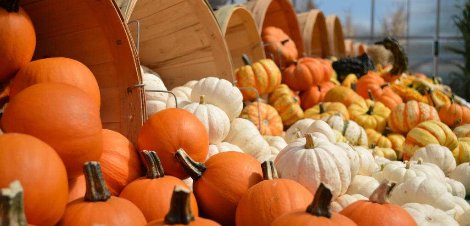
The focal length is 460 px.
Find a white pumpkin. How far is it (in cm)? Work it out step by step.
Pixel: (314, 164)
Edge pixels: (277, 154), (350, 175)
Apparent span = √((350 - 277)² + (175 - 154)²) = 76 px
True span ≈ 10.1 cm
Distance = focal length × true span / apparent span = 460 × 10.1 / 76 = 61.1 cm
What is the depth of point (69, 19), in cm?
61.5
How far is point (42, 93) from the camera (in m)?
0.457
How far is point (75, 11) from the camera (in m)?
0.607
